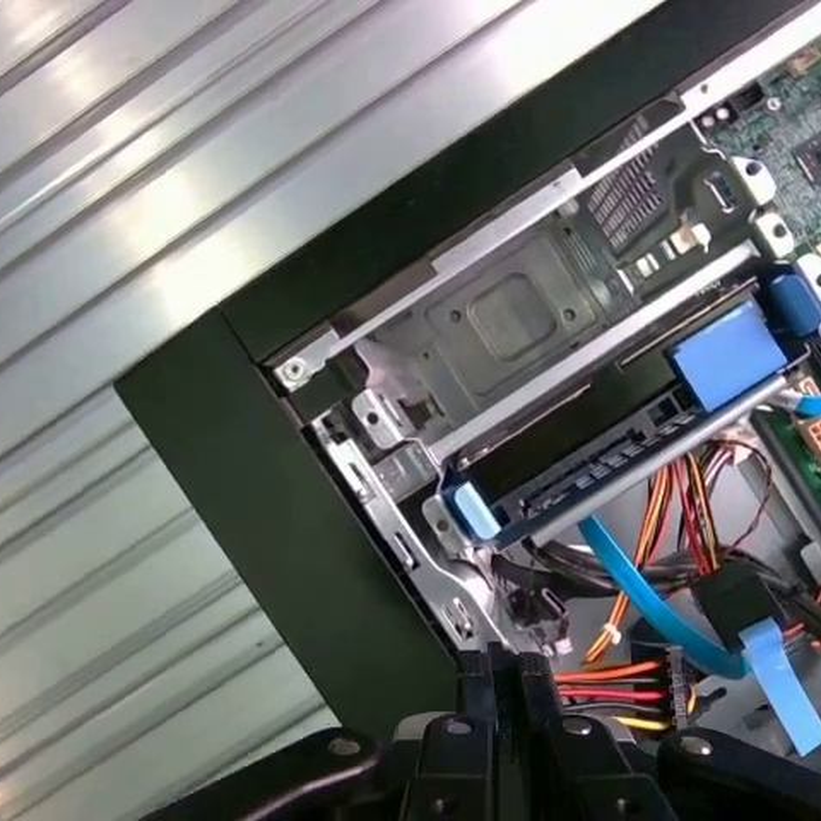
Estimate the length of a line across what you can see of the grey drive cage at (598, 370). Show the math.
Real span ≈ 13.9 cm
Opposite edges: (373, 525), (792, 238)
Span in pixels = √((792 - 373)² + (525 - 238)²) = 508 px
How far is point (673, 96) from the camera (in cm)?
17.3
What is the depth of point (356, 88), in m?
0.342
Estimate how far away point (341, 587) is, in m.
0.180
